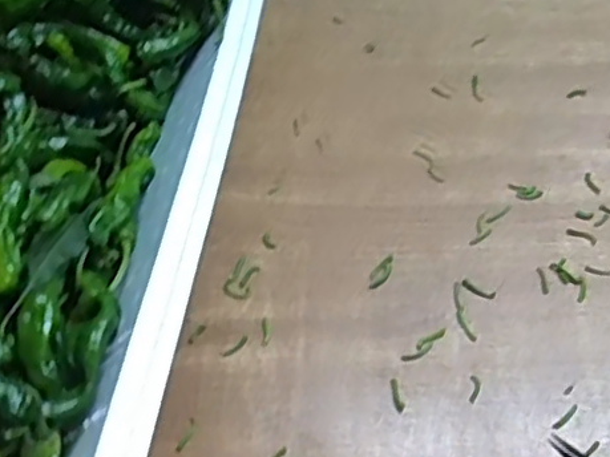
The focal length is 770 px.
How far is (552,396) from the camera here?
2.047 feet

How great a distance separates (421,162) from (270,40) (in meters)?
0.265

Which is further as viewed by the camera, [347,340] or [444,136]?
[444,136]

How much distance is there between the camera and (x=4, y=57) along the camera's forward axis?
0.531 m

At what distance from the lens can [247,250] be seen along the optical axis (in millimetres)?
722

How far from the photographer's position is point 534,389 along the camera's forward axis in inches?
24.79

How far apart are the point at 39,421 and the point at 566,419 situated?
15.89 inches

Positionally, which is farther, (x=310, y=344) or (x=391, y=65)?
(x=391, y=65)

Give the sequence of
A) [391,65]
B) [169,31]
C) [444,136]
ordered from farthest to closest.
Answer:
[391,65], [444,136], [169,31]

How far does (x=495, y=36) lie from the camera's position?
859mm

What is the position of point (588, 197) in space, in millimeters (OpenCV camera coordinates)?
(282, -30, 733)

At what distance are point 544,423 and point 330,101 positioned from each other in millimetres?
400

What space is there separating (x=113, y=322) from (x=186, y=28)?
25.0cm

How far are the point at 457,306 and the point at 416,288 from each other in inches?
1.58

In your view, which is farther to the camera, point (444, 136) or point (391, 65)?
point (391, 65)

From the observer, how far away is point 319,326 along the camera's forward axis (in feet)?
2.212

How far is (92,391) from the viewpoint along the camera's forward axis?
0.414 meters

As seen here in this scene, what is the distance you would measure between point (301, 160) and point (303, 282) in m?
0.143

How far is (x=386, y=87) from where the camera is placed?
83.3 centimetres

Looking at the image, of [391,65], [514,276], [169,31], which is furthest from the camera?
[391,65]

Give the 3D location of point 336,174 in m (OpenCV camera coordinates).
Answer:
(0.033, -0.054, 0.763)

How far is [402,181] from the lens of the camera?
0.757m

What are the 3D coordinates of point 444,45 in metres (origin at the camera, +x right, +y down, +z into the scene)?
(0.163, -0.214, 0.874)
